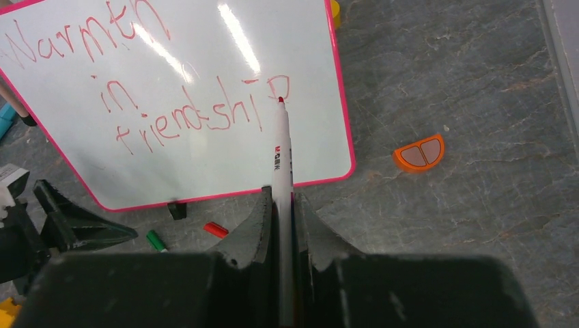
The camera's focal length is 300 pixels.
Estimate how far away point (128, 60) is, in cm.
34.9
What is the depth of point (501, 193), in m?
0.39
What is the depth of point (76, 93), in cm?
37.8
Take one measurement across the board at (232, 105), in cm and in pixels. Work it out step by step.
Actual size ≈ 42.5 cm
Edges: (25, 105), (345, 105)
Size in pixels = 345 - 25 = 320 px
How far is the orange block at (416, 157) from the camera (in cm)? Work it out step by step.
Actual size ≈ 6.3 cm
Edges: (397, 165), (444, 147)
Size in pixels = √((444 - 397)² + (165 - 147)²) = 50 px
Depth = focal length × actual size / size in pixels = 300 × 6.3 / 50 = 37.8 cm
